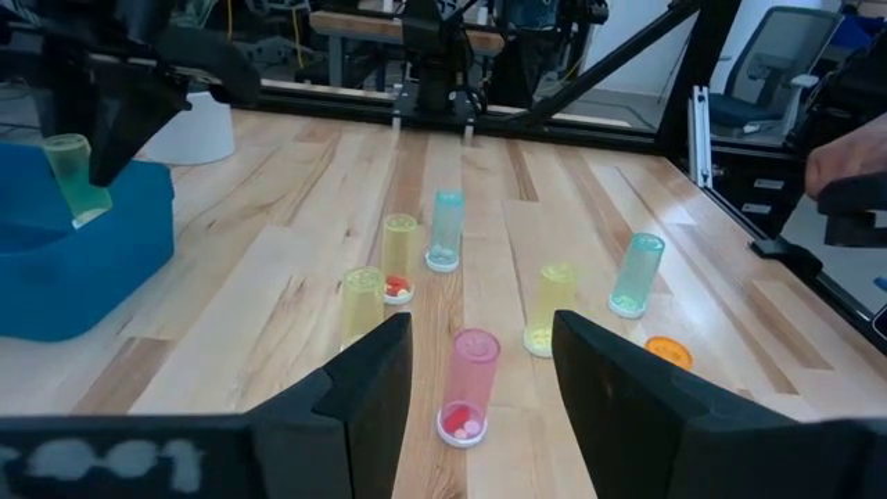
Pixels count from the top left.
If this photo were mirrored horizontally, would the pink bottle at x=473, y=361 appear to the right or left of the orange lid?
right
If the image were flipped left-to-right, on which side of the pink bottle at x=473, y=361 would the orange lid be, right or left?
left
